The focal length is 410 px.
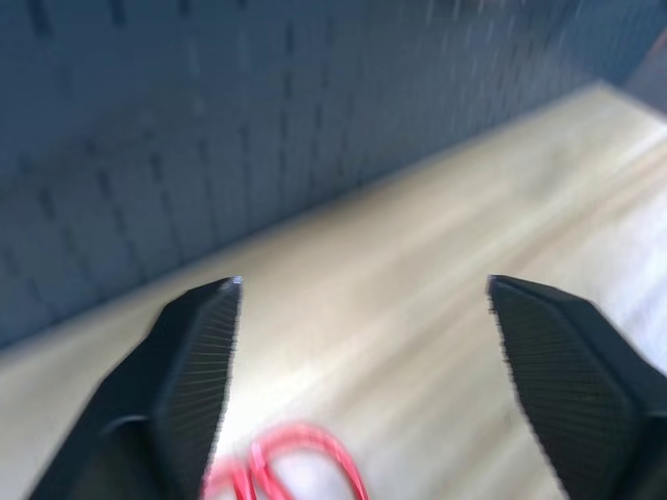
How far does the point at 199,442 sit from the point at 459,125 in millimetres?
339

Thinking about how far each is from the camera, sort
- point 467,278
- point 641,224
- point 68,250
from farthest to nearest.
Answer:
point 641,224, point 467,278, point 68,250

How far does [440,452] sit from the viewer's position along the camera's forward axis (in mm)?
203

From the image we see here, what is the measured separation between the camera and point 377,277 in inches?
10.39

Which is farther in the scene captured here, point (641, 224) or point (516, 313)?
point (641, 224)

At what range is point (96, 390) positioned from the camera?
62 millimetres

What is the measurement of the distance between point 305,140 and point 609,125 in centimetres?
37.7

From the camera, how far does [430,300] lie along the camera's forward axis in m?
0.260

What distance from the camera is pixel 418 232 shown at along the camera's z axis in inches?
11.58

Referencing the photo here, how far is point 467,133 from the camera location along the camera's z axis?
14.46 inches

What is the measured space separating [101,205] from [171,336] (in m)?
0.152

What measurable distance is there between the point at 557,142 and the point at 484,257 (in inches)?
7.74

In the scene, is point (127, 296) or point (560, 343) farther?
point (127, 296)

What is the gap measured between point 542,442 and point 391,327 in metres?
0.164

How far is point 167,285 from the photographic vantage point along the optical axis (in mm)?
231

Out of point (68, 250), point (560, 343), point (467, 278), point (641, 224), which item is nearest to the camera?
point (560, 343)

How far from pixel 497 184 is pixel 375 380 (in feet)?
0.695

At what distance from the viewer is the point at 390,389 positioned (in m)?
0.220

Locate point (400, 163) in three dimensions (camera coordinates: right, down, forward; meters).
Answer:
(0.054, -0.072, 0.332)

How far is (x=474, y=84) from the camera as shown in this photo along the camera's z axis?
32.1 centimetres

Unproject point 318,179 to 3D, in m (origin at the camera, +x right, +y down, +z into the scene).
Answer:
(-0.010, -0.050, 0.284)

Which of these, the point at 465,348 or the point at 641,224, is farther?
the point at 641,224

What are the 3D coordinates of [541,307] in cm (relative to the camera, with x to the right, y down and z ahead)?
(4.1, 1.1, 8.0)
